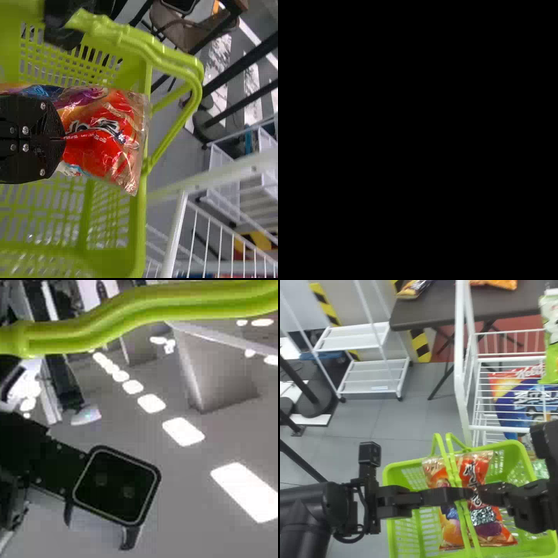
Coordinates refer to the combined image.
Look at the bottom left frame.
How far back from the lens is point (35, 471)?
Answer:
341 mm
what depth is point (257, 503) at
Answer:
4074 mm
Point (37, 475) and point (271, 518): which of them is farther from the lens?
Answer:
point (271, 518)
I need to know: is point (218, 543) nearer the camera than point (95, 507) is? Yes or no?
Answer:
no
